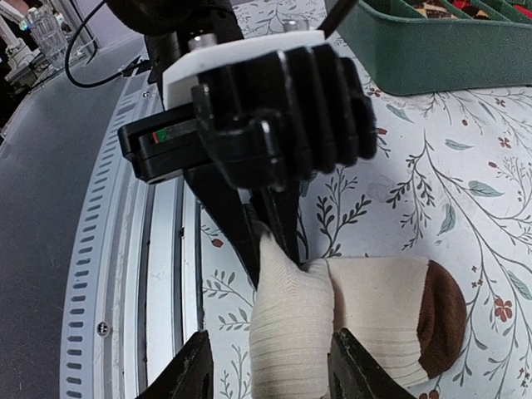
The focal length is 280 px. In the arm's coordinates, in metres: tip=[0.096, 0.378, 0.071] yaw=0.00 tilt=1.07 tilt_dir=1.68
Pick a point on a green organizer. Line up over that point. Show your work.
Green organizer: at (412, 54)
Where the gripper would land: (280, 346)
Gap right in the image ≈ 0.122 m
Gap up in the image ≈ 0.192 m
Image right, in the arm's axes = (cos(yaw), sin(yaw)) = (cos(0.00), sin(0.00)) = (1.000, 0.000)
Image up, in the arm's axes = (-sin(yaw), cos(yaw)) = (0.000, 1.000)
Move = gap right · image right + gap up · image up = 0.122 · (1.000, 0.000) + 0.192 · (0.000, 1.000) = (0.122, 0.192) m
New position = tip + move = (0.096, 0.378) + (0.122, 0.192) = (0.218, 0.570) m
Distance to move = √(0.122² + 0.192²) = 0.227 m
Lined up before the move (within 0.02 m)? 0.227 ≥ 0.02, so no
